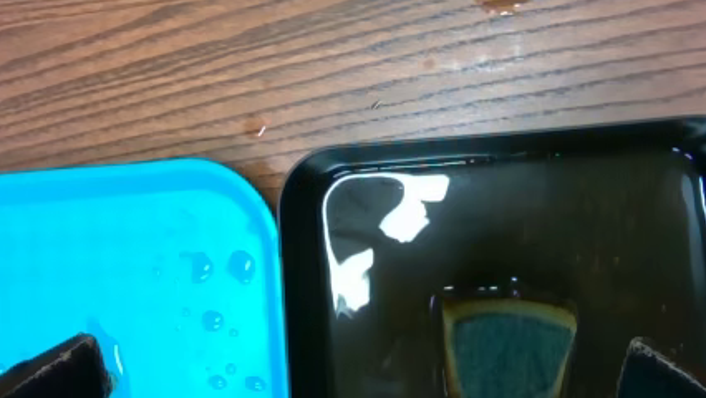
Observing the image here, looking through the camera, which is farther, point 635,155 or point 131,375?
point 131,375

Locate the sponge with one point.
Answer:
(507, 380)

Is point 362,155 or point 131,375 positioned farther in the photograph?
point 131,375

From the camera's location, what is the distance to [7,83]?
0.994 ft

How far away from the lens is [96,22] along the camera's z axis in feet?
0.964

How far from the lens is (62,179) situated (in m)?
0.279

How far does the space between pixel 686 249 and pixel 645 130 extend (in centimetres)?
6.2

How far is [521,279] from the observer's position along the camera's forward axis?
24.8cm

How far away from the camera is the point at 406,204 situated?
257 mm

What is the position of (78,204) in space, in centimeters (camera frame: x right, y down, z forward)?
(-14.6, 0.3, 28.8)

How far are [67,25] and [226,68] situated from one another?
10.0cm

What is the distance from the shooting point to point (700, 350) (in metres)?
0.234

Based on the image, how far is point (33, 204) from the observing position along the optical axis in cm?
29.3

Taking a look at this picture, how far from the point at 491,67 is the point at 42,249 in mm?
254

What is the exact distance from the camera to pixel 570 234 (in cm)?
24.3

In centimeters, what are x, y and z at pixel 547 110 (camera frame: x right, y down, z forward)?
(9.3, -4.2, 25.2)

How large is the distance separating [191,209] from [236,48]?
8.7 centimetres
